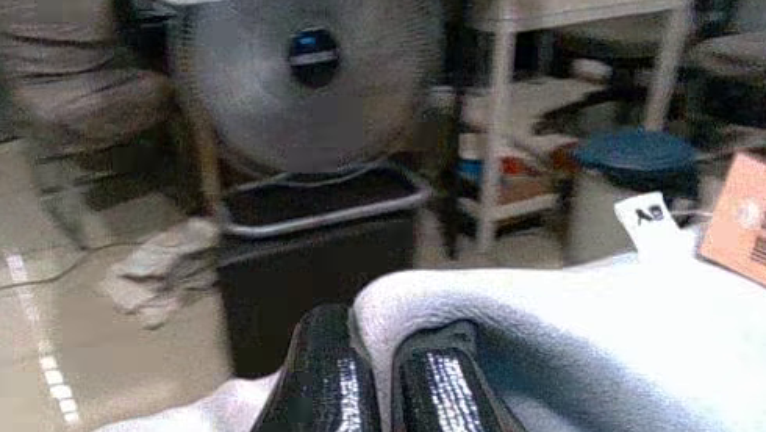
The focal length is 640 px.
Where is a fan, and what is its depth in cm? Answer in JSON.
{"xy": [310, 64], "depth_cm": 100.4}
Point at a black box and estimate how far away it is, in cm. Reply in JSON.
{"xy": [272, 279], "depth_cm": 108.4}
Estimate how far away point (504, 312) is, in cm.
8.8
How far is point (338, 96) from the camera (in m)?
1.06
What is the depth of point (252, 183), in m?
1.22
